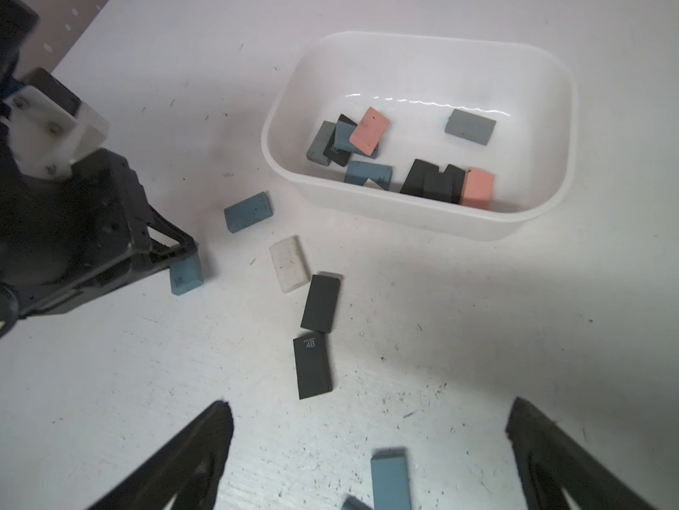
To put a marker next to the teal eraser near (184, 271) on the side nearest the white eraser near (286, 256), should it go on the right or left of the teal eraser near (184, 271) in the photo?
right
If the image were flipped so that left becomes right, which side of the teal eraser near (184, 271) would the white eraser near (286, 256) be on, left or right?
left
